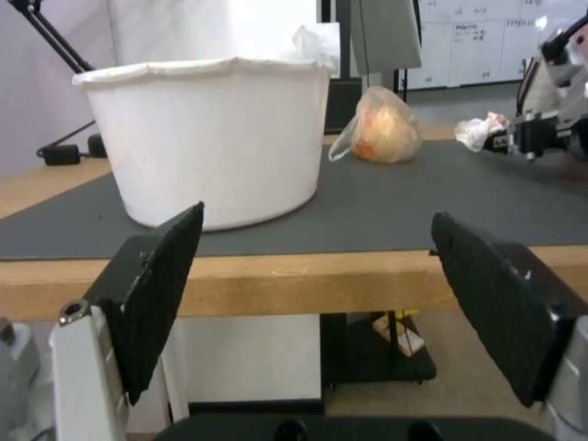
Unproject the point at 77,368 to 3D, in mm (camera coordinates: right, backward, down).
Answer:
(-45, -61, 23)

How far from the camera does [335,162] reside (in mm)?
417

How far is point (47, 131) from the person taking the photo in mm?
759

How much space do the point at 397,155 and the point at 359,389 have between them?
962 mm

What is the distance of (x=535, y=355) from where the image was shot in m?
0.07

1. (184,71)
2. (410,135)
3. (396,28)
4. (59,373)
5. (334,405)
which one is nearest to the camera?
(59,373)

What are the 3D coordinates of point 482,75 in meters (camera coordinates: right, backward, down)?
(1.746, -2.734, -1.004)

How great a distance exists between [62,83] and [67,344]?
3.013ft

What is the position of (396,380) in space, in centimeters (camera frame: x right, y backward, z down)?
(39.3, -112.9, 45.8)

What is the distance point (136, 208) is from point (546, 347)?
0.820 feet

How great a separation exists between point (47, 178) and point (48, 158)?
0.375 feet

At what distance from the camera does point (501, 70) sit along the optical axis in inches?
107.78

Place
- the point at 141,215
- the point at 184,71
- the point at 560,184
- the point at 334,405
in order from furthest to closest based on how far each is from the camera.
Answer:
1. the point at 334,405
2. the point at 560,184
3. the point at 141,215
4. the point at 184,71

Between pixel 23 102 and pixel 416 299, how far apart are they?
96.5 centimetres

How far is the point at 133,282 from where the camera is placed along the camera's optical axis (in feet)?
0.26

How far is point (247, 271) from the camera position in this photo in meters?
0.18

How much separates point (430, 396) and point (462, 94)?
253.9cm

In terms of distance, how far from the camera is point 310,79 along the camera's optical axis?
223 mm

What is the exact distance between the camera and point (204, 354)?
3.396 ft

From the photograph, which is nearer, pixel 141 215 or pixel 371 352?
pixel 141 215

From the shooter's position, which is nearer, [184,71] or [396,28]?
[184,71]

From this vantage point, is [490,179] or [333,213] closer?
[333,213]

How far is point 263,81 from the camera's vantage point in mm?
196
